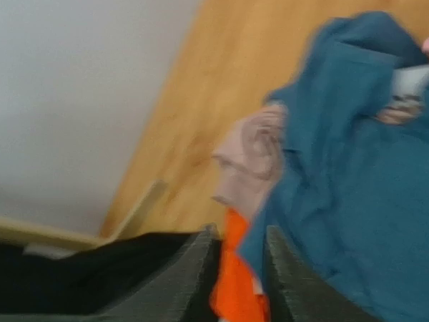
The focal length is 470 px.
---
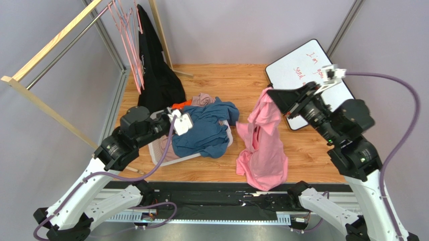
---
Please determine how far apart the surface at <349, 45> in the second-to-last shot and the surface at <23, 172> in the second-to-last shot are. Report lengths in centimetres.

about 49.0 cm

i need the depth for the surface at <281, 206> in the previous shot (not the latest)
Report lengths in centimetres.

about 41.0 cm

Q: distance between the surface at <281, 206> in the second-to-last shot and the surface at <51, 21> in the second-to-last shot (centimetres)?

about 42.7 cm

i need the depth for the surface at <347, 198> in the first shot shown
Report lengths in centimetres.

about 38.8 cm

